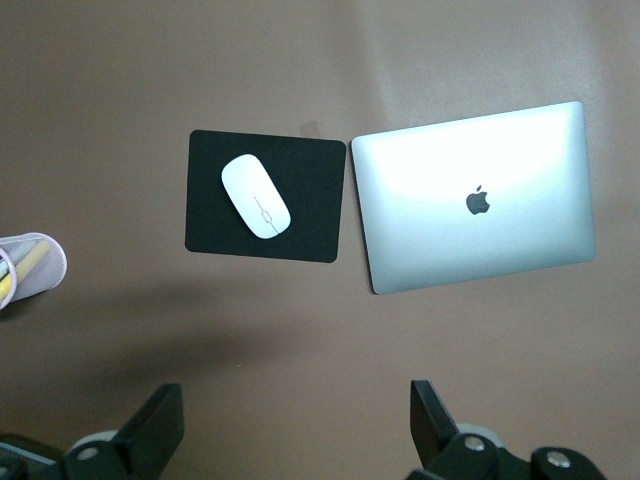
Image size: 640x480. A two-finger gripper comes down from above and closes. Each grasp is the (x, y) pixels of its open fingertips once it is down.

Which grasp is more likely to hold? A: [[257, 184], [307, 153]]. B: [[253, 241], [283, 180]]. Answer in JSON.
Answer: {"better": "B", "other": "finger_hits_object"}

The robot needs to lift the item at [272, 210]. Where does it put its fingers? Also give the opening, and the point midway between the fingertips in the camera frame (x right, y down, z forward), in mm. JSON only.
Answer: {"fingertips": [[232, 211], [282, 182]], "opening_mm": 77, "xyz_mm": [-86, -62, 511]}

